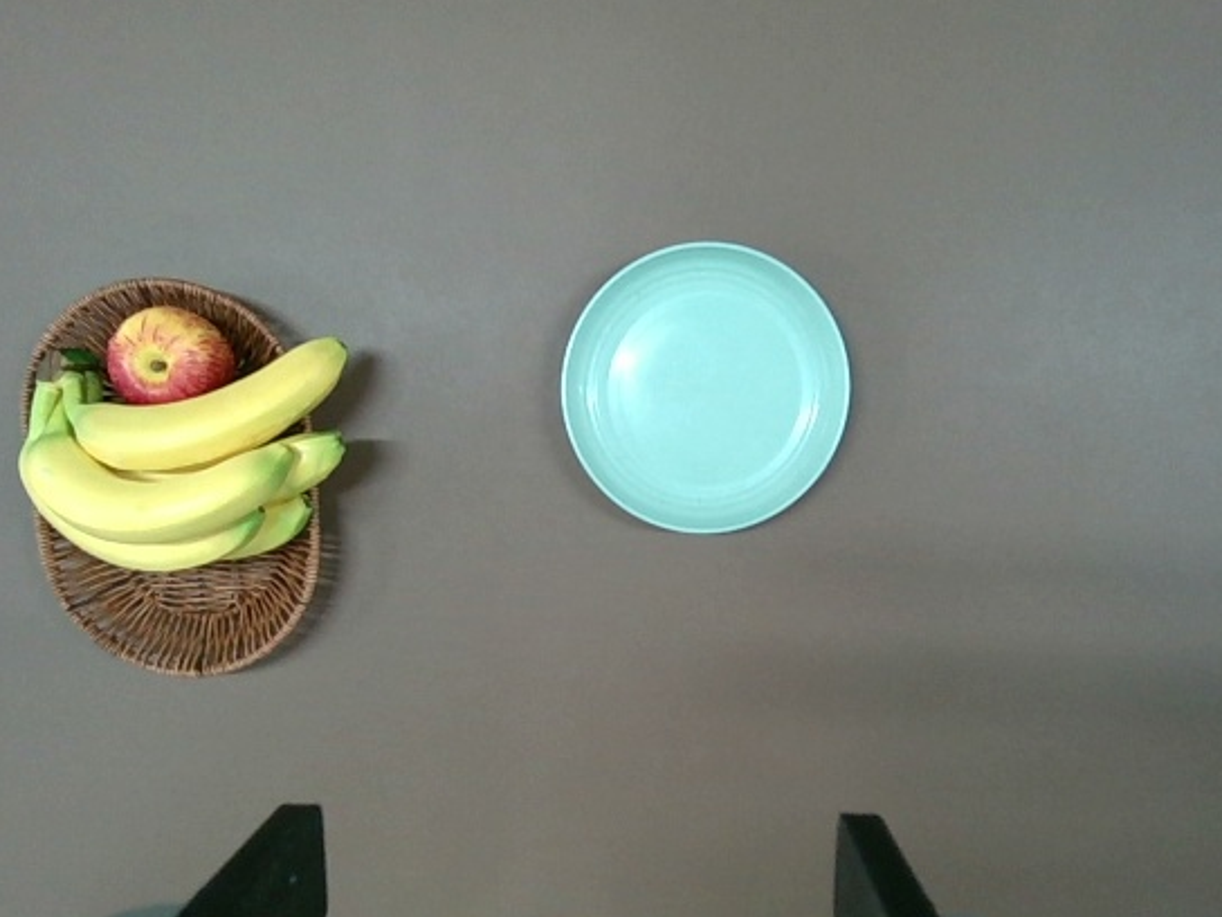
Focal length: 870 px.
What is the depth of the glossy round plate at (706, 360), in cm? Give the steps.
Actual span ≈ 19.8 cm
Edges: (705, 243), (705, 531)
Apparent span = 531 - 243 = 288 px
Depth = focal length · actual span / apparent span = 870 · 19.8 / 288 = 59.8 cm
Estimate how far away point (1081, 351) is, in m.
0.620
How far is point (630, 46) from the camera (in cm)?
59.5
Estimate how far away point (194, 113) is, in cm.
60.5
